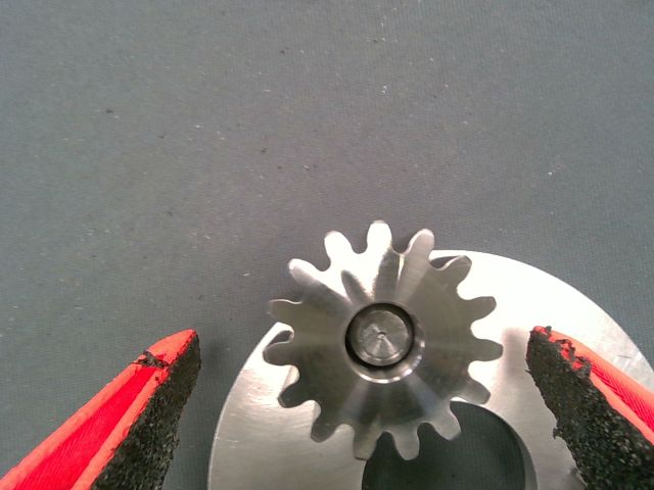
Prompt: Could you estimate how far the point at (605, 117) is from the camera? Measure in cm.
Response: approx. 12.9 centimetres

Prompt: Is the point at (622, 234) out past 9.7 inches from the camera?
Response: no

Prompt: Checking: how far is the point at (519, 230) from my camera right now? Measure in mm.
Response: approx. 127 millimetres

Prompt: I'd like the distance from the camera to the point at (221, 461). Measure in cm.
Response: approx. 11.2 centimetres

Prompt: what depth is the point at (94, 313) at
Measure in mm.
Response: approx. 121 millimetres

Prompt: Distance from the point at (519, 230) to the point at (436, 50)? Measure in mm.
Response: approx. 65 millimetres

